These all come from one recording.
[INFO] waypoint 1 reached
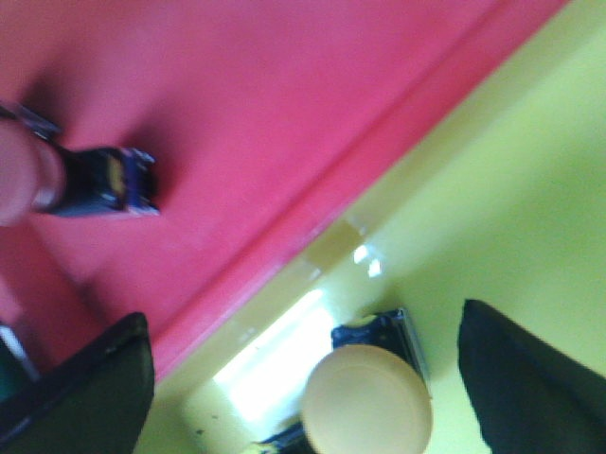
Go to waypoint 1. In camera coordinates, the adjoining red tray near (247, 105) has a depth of 8.9 inches.
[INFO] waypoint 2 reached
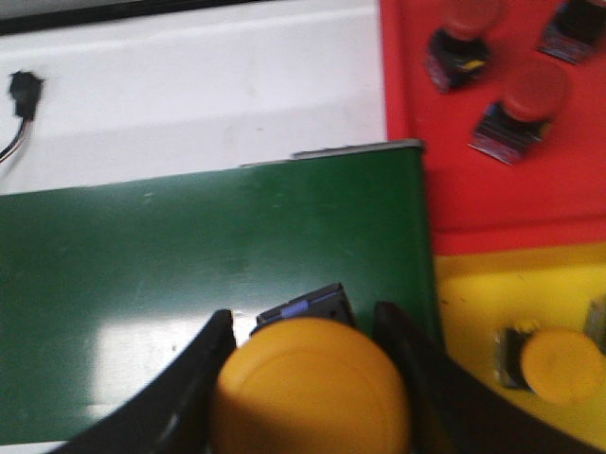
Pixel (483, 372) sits 11.8 inches from the camera.
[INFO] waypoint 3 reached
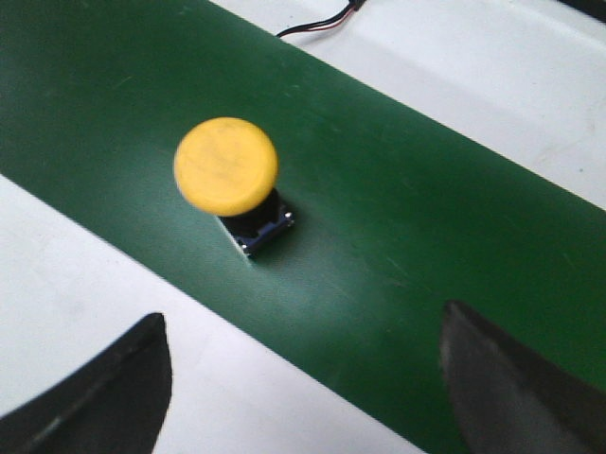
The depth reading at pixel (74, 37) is 10.5 inches.
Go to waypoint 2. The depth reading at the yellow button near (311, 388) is 3.1 inches.
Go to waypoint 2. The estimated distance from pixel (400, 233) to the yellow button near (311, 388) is 7.5 inches.
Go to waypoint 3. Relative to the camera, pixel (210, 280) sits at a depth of 9.1 inches.
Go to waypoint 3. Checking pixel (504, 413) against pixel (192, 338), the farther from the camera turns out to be pixel (192, 338).
